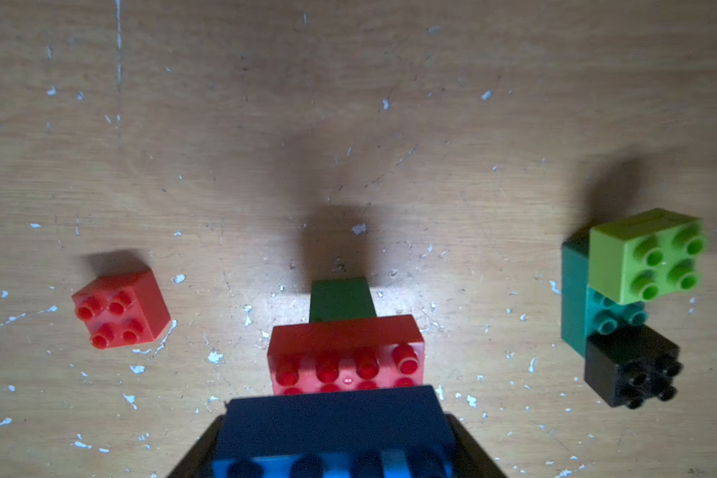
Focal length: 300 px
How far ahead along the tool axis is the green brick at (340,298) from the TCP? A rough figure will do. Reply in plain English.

The approach depth from the fingertips to the green brick at (340,298) is about 7 centimetres.

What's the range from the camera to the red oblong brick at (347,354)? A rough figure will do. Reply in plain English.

The distance between the lens and the red oblong brick at (347,354) is 11 centimetres.

